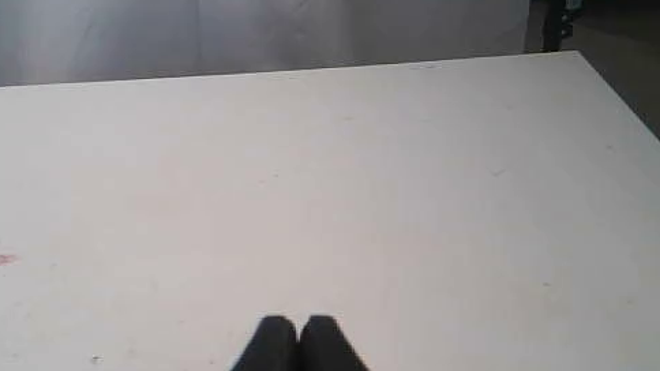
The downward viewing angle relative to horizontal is 33 degrees.
